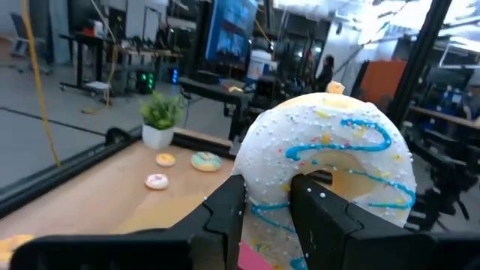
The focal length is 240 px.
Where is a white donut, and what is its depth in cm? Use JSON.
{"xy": [325, 131], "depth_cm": 9.5}
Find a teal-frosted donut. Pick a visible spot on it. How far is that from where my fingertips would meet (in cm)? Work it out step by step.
Where the fingertips would meet: pixel (264, 180), depth: about 11.0 cm
Teal-frosted donut: pixel (205, 160), depth: about 66.6 cm
Forward = object depth - fingertip depth = 66.6 - 11.0 = 55.6 cm
Right of the fingertips: about -10.9 cm
Down from the fingertips: about 4.5 cm
Distance = sqrt(forward^2 + right^2 + down^2) = sqrt(55.6^2 + (-10.9)^2 + 4.5^2) = 56.8 cm
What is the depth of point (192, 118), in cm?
385.8
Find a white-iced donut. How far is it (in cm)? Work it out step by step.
Location: (157, 180)
Opposite edges: (145, 181), (168, 181)
Apparent size = 168 - 145 = 23 px
Actual size: about 4.9 cm
Distance = focal length * actual size / apparent size = 240 * 4.9 / 23 = 51.1 cm
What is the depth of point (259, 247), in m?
0.103
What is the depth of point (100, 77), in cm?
439.0
